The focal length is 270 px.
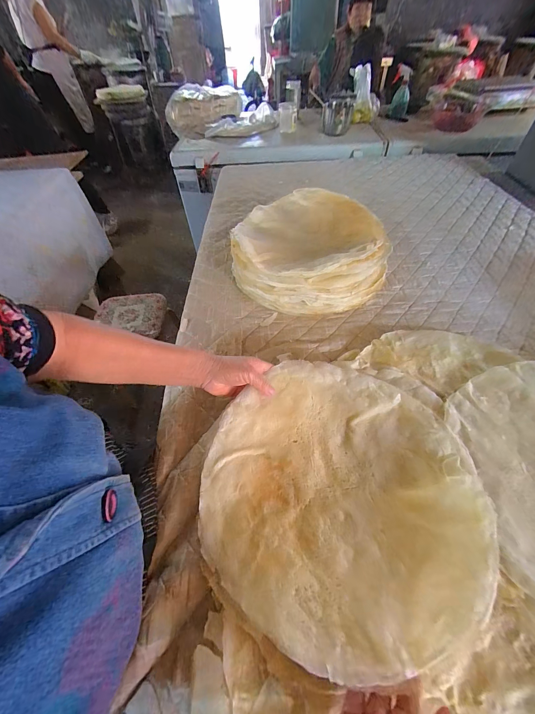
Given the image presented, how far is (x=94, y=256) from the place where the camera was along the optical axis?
1254 mm

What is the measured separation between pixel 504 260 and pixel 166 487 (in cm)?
92.8

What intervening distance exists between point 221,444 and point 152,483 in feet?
0.359

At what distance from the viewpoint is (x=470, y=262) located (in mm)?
704

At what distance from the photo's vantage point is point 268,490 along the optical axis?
1.251ft

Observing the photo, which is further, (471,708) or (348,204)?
(348,204)

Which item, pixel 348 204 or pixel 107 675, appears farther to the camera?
pixel 348 204

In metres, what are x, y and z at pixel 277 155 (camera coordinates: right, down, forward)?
(0.044, -0.911, 1.232)

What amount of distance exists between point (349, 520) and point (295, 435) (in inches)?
5.08

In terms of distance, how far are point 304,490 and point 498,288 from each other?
65.5cm

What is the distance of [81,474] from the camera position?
20.0cm

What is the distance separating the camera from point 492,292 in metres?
0.637

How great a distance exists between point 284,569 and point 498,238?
95.1 cm

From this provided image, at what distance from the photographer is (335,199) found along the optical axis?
722 mm

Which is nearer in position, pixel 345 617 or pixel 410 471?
pixel 345 617

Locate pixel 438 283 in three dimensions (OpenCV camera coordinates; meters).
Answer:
(0.418, -0.178, 0.666)

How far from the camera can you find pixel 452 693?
26.7 centimetres

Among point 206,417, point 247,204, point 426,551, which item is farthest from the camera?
point 247,204

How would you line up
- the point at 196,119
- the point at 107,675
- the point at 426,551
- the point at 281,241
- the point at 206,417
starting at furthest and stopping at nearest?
1. the point at 196,119
2. the point at 281,241
3. the point at 206,417
4. the point at 426,551
5. the point at 107,675

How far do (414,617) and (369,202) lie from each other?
985mm

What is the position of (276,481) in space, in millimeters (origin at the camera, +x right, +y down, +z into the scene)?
(12, 177, 388)

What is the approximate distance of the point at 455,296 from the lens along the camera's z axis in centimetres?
63.5

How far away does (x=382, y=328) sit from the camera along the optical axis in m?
0.582
